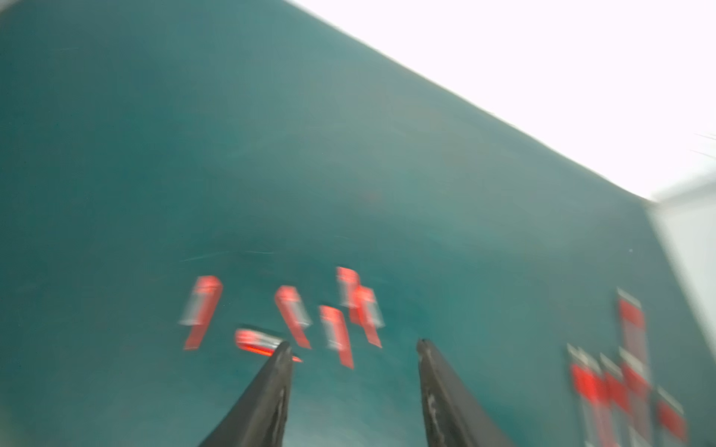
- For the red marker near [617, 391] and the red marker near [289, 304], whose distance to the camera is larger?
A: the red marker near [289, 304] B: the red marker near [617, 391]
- B
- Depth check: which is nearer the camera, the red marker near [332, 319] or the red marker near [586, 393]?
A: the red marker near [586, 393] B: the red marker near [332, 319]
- B
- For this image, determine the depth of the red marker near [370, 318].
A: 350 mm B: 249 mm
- B
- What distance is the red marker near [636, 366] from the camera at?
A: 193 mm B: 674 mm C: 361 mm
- C
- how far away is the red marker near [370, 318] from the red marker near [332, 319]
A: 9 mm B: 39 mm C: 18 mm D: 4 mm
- B
